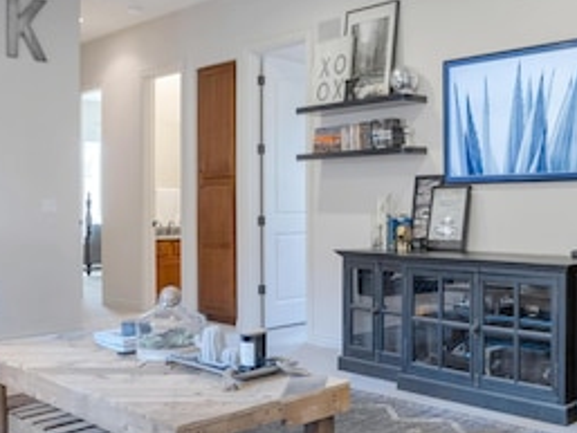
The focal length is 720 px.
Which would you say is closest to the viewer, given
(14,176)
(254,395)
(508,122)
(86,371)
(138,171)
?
(254,395)

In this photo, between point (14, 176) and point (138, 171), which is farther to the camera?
point (138, 171)

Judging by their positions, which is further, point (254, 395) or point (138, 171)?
point (138, 171)

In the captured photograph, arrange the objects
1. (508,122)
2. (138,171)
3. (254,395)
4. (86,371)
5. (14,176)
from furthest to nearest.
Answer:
(138,171)
(14,176)
(508,122)
(86,371)
(254,395)

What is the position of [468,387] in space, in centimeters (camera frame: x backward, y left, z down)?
(-387, -100, 95)

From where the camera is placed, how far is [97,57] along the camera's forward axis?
8.69 metres

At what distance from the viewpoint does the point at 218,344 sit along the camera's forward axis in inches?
111

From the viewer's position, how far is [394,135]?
4.94 metres

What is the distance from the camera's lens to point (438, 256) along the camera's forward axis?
13.4 ft

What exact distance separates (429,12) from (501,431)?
286 cm

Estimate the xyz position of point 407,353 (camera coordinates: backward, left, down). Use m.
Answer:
(-4.26, -0.73, 0.82)

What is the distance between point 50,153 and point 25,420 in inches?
137

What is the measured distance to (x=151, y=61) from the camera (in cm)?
780

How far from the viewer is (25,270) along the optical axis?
6365 mm

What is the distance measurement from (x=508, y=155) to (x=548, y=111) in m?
0.39

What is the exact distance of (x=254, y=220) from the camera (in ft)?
21.6

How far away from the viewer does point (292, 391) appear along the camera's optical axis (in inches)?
98.5

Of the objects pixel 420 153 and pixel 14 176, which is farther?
pixel 14 176

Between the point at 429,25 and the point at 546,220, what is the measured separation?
1.62 meters

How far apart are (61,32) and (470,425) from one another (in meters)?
4.82

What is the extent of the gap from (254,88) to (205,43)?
89 centimetres

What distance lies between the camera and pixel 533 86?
13.6ft

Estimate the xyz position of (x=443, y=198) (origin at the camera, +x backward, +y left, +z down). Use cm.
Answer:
(-472, -105, -12)
